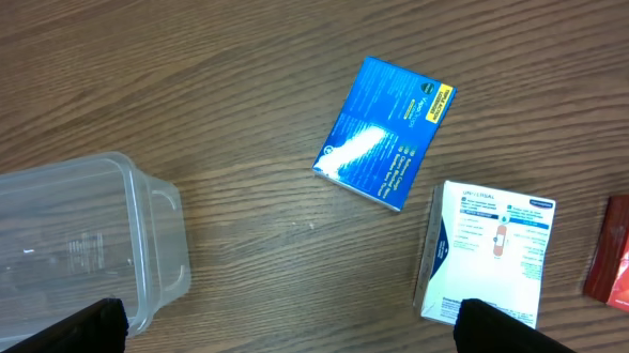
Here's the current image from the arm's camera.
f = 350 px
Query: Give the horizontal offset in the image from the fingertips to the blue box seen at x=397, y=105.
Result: right 9.2 cm
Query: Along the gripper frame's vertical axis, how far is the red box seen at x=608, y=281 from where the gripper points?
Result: down 9.9 cm
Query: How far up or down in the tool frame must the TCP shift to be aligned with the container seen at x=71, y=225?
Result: down 11.1 cm
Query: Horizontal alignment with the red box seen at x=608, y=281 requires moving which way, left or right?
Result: right
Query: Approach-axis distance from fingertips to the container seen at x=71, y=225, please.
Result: 24.0 cm
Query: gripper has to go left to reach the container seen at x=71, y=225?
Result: yes
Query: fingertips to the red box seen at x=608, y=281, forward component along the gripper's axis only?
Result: 13.8 cm
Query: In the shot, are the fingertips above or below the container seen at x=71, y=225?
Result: below
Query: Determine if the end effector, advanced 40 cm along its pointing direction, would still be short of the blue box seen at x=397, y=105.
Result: no
